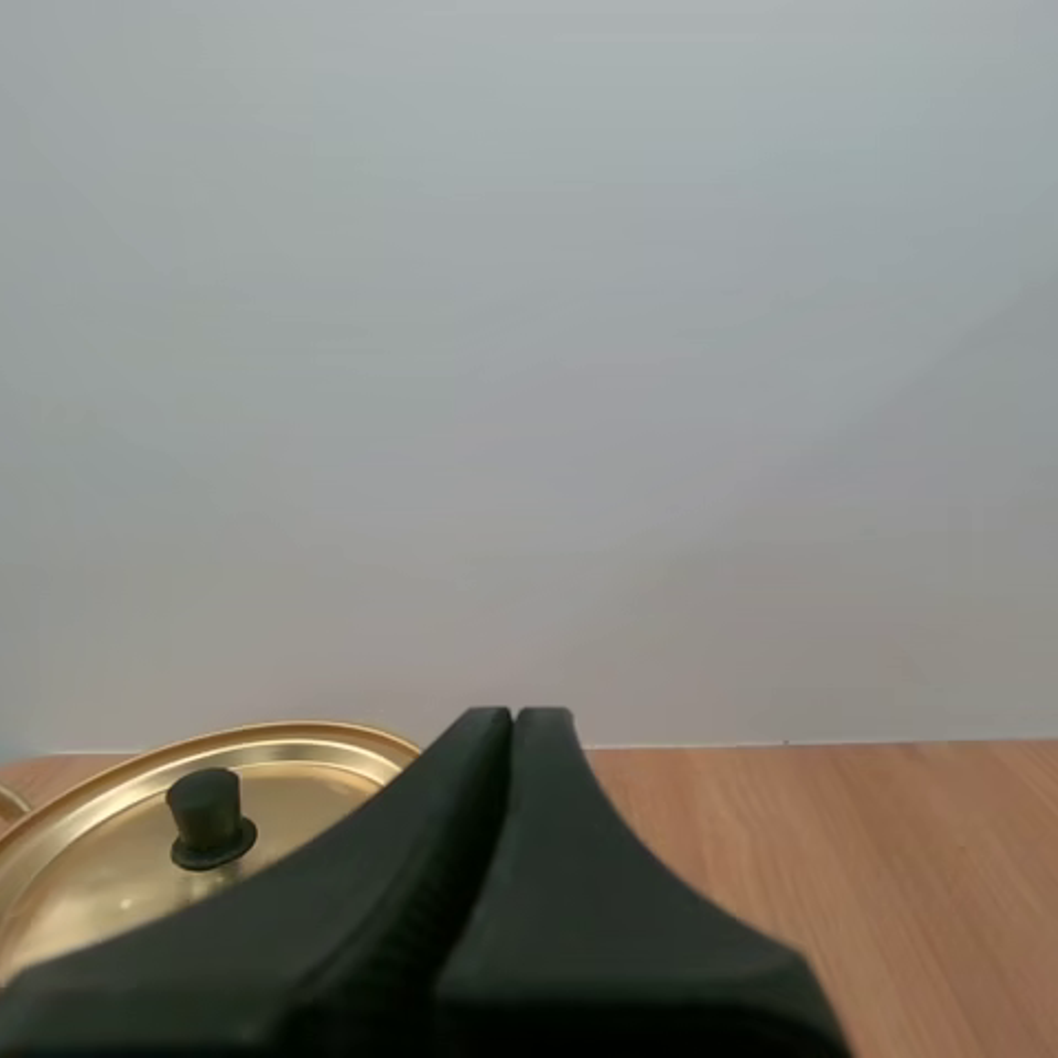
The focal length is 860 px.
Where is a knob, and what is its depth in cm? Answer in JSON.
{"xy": [210, 821], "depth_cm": 28.5}
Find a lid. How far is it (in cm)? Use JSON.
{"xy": [89, 882], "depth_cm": 28.7}
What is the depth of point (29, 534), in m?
0.47
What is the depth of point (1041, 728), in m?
0.52
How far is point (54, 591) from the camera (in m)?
0.48
